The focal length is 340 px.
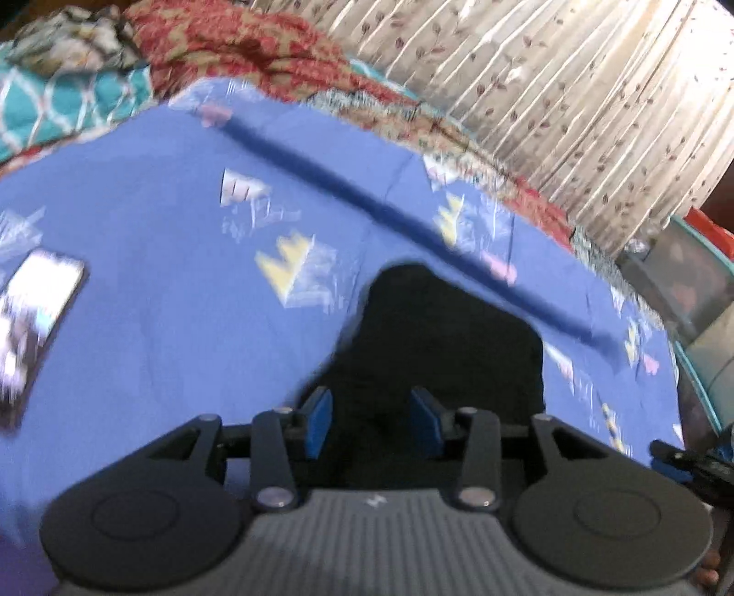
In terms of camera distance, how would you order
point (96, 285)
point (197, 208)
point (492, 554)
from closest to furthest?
1. point (492, 554)
2. point (96, 285)
3. point (197, 208)

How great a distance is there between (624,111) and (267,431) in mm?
1581

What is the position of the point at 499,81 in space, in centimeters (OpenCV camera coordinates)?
(46.7, -87.3, 100.5)

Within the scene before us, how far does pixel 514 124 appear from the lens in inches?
43.48

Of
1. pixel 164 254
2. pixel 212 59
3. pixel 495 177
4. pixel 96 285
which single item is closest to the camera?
pixel 96 285

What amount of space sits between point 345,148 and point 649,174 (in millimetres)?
1359

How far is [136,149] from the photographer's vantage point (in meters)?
0.351

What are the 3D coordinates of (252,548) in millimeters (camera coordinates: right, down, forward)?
(-20, 38, 44)

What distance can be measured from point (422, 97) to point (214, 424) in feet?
4.356

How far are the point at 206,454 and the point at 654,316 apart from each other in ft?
3.933

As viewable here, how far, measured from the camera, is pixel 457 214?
586 mm

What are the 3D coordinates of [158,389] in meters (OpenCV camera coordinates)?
(-0.141, 0.049, 0.189)

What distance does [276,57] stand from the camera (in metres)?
0.616

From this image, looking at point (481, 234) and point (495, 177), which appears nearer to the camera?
point (481, 234)

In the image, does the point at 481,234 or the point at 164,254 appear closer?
the point at 164,254

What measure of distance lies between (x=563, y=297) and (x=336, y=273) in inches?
19.32

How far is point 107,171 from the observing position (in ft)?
0.959

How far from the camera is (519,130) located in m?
1.116

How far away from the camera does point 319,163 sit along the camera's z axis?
0.514 m

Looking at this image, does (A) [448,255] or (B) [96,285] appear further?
(A) [448,255]

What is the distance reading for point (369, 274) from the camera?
411 millimetres

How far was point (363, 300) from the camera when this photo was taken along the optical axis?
368mm

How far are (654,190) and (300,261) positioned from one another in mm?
1570
